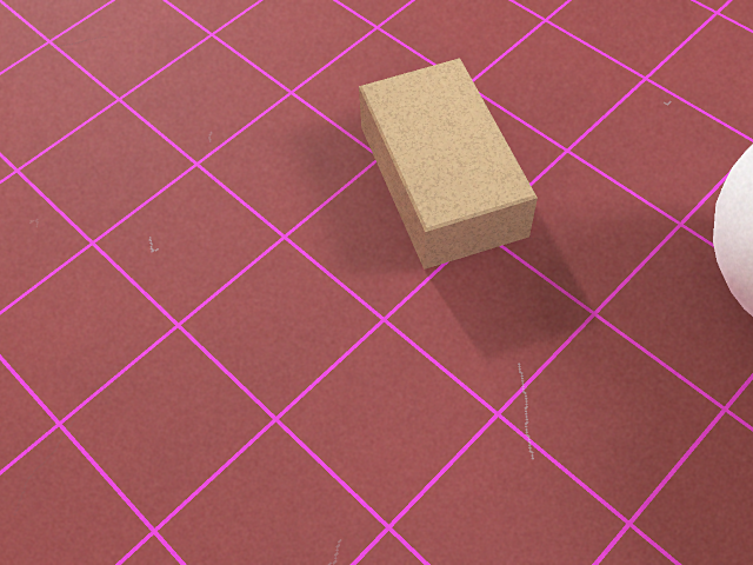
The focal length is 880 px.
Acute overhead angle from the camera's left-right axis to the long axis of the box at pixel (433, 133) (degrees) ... 71°
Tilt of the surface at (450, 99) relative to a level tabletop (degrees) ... 0°
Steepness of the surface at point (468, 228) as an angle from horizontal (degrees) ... 90°
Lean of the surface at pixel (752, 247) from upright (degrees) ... 13°
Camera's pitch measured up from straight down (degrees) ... 31°
